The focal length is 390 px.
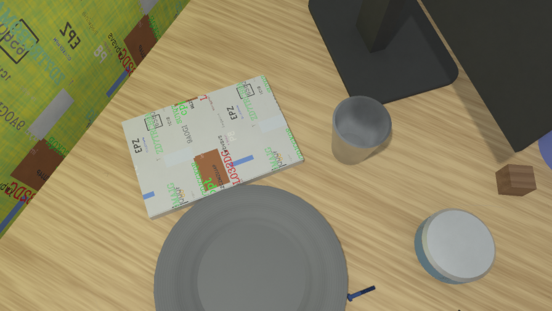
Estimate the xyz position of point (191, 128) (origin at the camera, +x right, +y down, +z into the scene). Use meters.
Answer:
(-0.112, -0.037, 0.524)

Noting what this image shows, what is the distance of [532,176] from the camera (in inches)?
19.21

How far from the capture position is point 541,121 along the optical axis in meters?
0.352

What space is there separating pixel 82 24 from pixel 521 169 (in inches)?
23.24

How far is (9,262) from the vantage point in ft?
1.530

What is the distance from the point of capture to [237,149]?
51.2 cm

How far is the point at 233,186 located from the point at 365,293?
20.3 cm

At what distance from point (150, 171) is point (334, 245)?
24.7 centimetres

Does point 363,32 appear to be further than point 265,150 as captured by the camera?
Yes

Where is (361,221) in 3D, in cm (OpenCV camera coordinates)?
(10.7, 8.3, 49.3)

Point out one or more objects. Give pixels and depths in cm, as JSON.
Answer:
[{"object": "can", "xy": [454, 246], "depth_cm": 44.8}, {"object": "bolt", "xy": [360, 293], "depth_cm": 45.3}, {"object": "book", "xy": [209, 145], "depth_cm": 51.4}, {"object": "cup", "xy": [358, 128], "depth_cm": 52.4}]

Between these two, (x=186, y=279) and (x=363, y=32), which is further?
(x=363, y=32)

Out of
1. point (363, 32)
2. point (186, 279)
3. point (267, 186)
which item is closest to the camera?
point (186, 279)

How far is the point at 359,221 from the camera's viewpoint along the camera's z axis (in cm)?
49.3

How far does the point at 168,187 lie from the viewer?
491 mm

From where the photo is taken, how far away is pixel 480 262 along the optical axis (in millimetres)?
441

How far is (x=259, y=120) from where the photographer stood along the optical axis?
20.86 inches

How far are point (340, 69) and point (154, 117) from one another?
27.3cm
